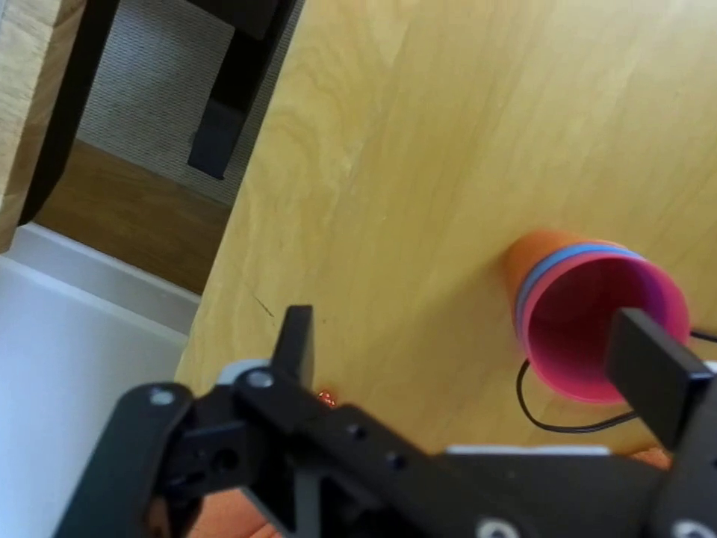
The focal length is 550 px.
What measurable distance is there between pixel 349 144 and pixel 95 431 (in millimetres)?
614

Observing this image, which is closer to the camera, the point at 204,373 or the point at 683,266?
the point at 683,266

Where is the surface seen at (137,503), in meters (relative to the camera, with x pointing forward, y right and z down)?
(0.081, -0.033, 0.035)

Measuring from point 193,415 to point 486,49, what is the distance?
0.308m

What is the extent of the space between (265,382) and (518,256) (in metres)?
0.266

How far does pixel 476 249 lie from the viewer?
1.239 ft

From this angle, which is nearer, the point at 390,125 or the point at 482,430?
the point at 390,125

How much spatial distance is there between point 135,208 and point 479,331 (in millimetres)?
989

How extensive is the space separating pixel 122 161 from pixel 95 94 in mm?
140

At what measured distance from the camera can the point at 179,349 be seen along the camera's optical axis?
40.29 inches

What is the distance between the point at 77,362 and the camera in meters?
0.868

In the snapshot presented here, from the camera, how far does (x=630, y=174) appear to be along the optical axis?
1.165 feet

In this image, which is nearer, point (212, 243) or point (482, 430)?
point (482, 430)

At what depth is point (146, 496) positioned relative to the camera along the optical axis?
8.2 cm

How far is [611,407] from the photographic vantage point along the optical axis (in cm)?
40.0

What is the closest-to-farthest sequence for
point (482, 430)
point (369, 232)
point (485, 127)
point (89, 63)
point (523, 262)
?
point (523, 262), point (485, 127), point (369, 232), point (482, 430), point (89, 63)

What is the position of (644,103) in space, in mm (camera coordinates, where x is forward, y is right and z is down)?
(343, 178, -103)

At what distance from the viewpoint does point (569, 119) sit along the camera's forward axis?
0.349 m

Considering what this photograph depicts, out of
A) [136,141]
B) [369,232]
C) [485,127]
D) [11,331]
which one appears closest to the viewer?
[485,127]

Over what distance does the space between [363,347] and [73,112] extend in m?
0.323

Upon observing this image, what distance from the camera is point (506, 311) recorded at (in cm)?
38.8

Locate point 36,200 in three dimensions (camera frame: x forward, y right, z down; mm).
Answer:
(486, -285, -61)

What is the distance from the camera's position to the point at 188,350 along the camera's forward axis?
0.416m
